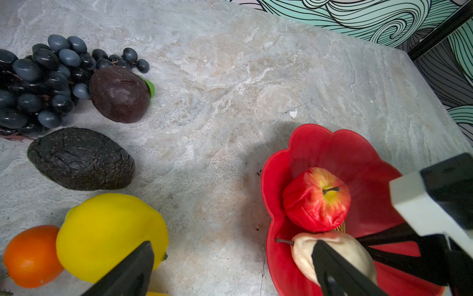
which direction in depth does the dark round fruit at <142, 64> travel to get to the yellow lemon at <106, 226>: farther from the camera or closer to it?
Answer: closer
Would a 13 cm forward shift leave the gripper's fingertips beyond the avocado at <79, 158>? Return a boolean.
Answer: true
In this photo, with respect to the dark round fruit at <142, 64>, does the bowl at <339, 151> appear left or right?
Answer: right
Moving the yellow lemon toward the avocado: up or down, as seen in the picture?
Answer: up
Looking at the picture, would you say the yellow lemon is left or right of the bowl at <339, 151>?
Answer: left
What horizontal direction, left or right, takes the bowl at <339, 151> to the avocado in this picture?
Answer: left
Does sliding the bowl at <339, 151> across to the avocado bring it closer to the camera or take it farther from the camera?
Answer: closer
